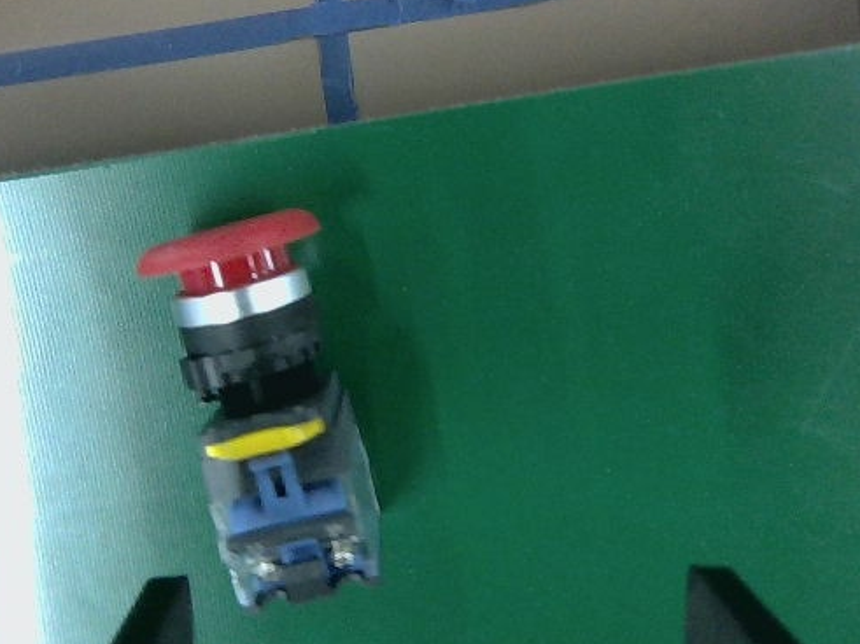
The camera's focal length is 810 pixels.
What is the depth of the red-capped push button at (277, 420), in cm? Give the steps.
Actual span ≈ 8.1 cm
Endpoints: (223, 227), (326, 594)
Span in pixels = √((326 - 223)² + (594 - 227)²) = 381 px
Depth = focal length · actual span / span in pixels = 810 · 8.1 / 381 = 17.2 cm
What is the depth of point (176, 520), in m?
0.198
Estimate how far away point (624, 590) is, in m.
0.198
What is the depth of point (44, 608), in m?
0.200
